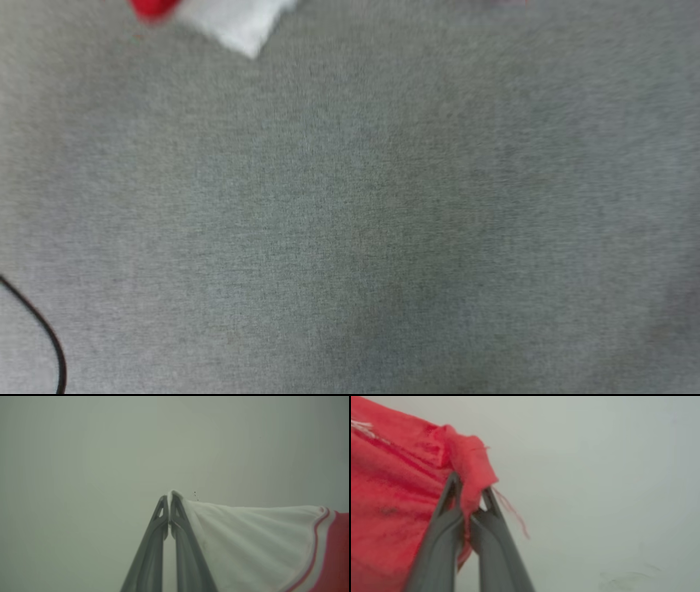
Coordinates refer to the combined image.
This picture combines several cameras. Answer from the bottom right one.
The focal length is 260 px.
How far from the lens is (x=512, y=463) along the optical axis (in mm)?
371

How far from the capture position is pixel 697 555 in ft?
1.556

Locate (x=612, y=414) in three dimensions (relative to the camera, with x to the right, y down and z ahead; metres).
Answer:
(0.107, -0.101, 0.343)

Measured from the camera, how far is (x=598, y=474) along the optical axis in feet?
1.272

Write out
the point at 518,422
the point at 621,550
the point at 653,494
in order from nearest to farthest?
the point at 518,422 → the point at 653,494 → the point at 621,550

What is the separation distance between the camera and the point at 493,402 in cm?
32.4

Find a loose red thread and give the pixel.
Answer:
[523, 527]

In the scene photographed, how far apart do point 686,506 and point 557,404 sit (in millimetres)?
241

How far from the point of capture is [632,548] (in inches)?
18.16

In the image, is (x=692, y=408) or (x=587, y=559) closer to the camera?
(x=692, y=408)

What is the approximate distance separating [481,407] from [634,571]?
37.3 centimetres

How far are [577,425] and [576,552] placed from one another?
0.217 metres

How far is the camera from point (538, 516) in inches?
16.65

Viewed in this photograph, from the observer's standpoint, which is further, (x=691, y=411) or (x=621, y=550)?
(x=621, y=550)

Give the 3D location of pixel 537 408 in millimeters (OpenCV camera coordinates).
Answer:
(16, -110, 332)

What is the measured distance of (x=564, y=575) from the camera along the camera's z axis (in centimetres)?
49.3

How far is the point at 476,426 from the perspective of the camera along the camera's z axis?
1.111ft

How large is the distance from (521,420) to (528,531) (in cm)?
18.4
